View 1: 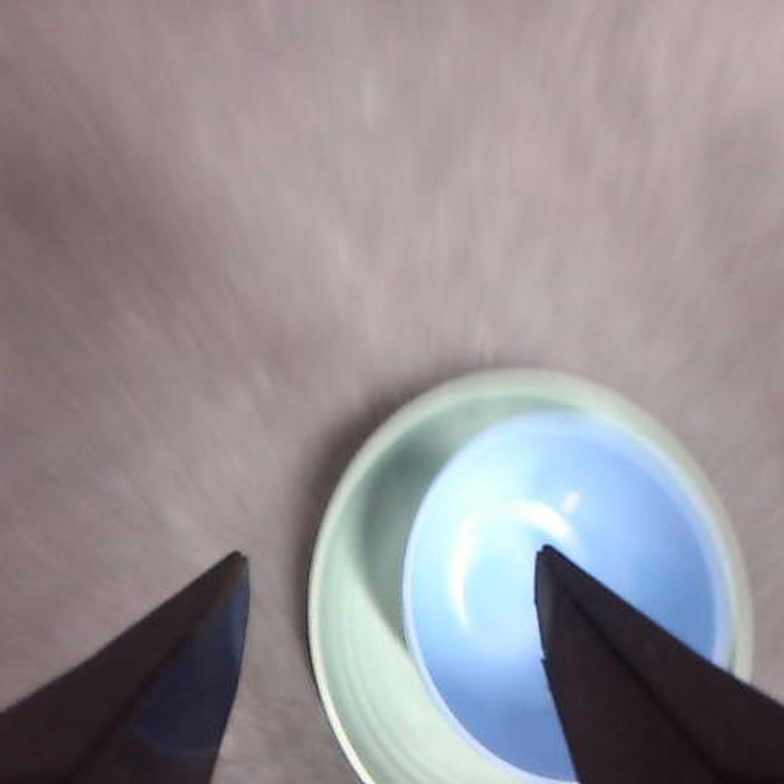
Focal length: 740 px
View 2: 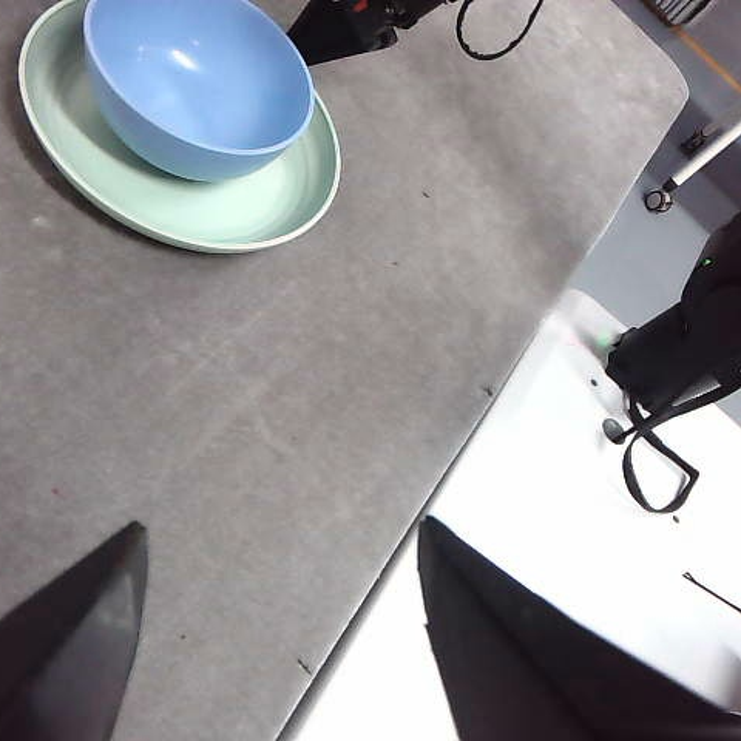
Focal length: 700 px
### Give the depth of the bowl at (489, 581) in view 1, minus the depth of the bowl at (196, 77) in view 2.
-12 cm.

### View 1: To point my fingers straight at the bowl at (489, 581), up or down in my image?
Down.

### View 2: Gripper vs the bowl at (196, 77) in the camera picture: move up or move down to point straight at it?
Up.

